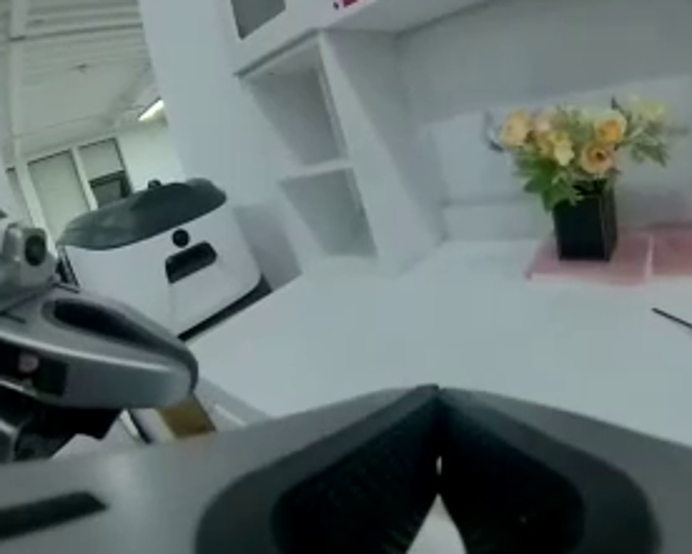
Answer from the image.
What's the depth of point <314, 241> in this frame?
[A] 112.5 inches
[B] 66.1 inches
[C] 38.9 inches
[C]
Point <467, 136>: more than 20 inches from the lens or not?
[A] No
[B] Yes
[B]
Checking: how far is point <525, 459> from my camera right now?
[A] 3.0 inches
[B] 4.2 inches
[A]
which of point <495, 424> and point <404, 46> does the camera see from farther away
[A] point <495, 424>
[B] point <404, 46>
[B]
